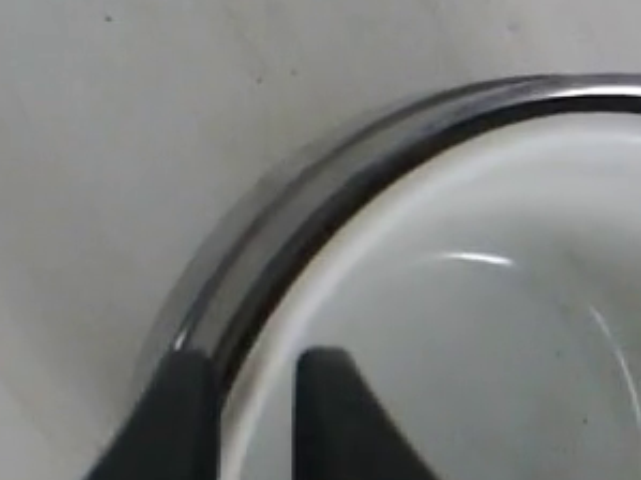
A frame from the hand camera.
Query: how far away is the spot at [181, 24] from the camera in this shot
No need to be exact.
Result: Somewhere near 22 cm.
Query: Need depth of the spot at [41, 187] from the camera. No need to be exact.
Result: Around 21 cm.
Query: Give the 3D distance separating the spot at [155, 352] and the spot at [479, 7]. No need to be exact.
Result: Straight line: 10 cm.
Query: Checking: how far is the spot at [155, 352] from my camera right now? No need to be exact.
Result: Close to 22 cm.
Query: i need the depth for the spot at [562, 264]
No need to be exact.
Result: I'd say 21 cm.
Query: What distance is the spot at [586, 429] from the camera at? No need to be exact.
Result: Roughly 22 cm.
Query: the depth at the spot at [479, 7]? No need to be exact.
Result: Maybe 24 cm.
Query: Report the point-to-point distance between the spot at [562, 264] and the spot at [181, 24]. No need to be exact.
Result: About 9 cm.
